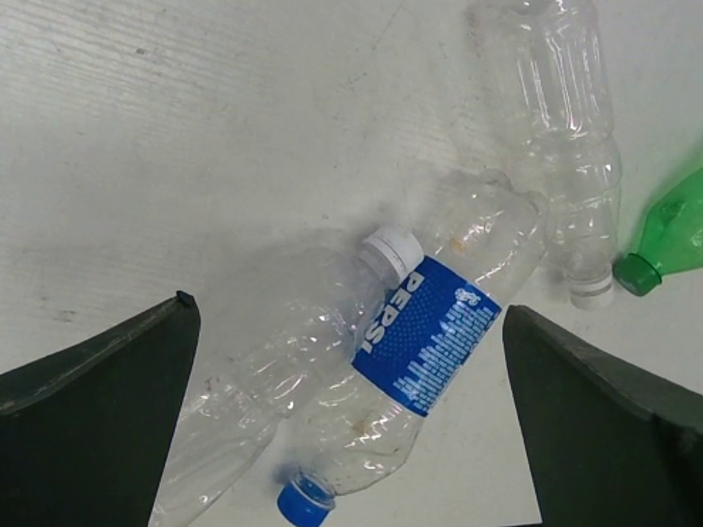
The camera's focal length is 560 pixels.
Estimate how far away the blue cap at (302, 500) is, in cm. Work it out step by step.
True size ≈ 2.7 cm
Edges: (285, 487), (323, 517)
Size in pixels = √((323 - 285)² + (517 - 487)²) = 48 px
Depth = focal length × true size / size in pixels = 560 × 2.7 / 48 = 31.5 cm
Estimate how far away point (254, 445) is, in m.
0.27
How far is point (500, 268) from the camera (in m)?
0.31
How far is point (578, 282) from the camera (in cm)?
38.0
